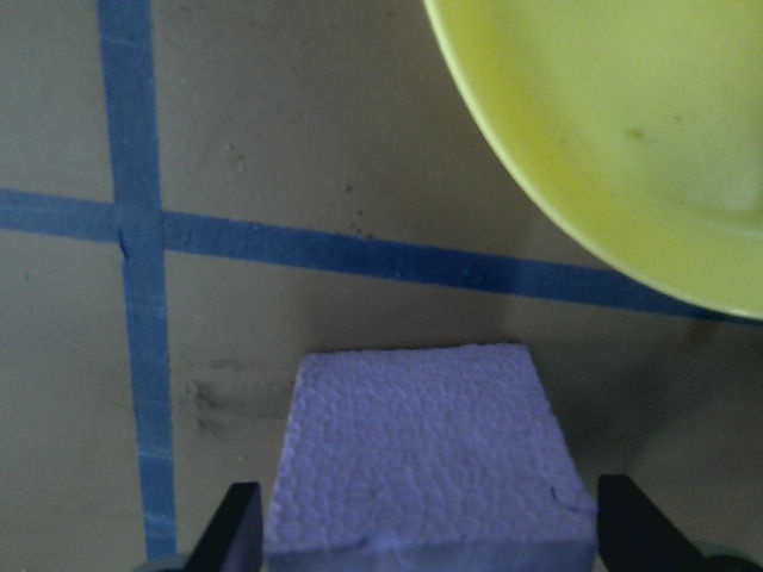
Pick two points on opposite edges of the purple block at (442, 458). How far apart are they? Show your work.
Actual size ≈ 5.8 cm
Edge pixels: (281, 458), (570, 458)
Apparent size = 570 - 281 = 289 px
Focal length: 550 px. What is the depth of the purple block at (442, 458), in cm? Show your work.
Depth = focal length × actual size / apparent size = 550 × 5.8 / 289 = 11.0 cm
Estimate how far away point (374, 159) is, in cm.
11.8
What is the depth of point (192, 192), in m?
0.121
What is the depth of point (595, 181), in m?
0.110
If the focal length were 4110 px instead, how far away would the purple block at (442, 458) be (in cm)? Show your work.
Depth = focal length × actual size / apparent size = 4110 × 5.8 / 289 = 82.5 cm
